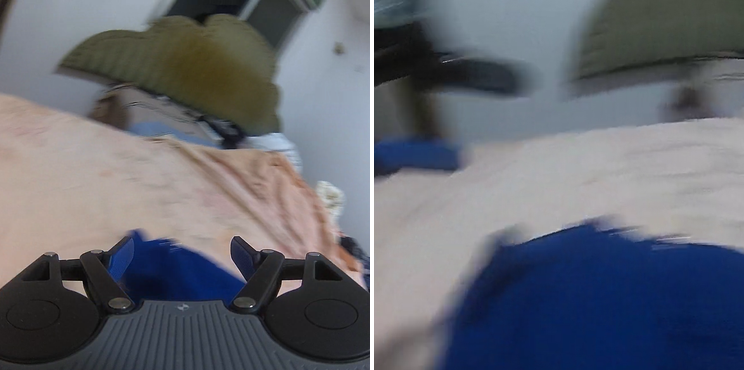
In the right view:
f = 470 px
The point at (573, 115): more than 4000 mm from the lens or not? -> no
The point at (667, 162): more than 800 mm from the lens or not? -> no
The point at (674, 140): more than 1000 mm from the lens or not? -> no
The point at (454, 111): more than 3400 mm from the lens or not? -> no
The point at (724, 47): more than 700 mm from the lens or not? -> yes
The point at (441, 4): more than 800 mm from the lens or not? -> yes
